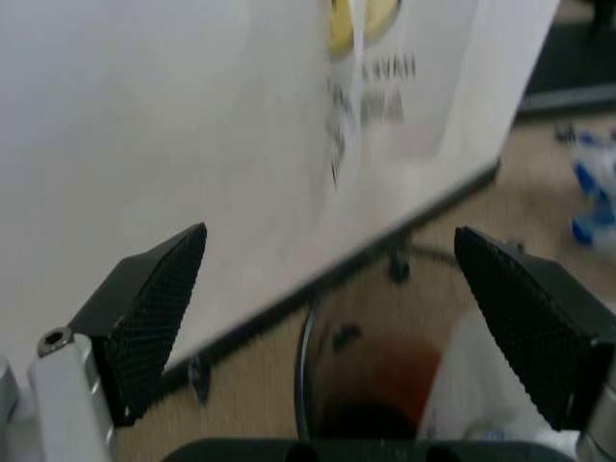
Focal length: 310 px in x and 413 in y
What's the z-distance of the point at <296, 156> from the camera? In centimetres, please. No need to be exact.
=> 42cm.
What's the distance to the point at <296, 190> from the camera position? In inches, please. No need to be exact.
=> 18in.
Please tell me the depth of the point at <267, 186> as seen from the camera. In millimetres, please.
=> 421mm.
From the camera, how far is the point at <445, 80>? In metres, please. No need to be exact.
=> 0.42m.
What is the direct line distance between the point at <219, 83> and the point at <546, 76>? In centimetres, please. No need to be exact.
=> 108cm.
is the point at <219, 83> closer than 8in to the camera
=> Nope.
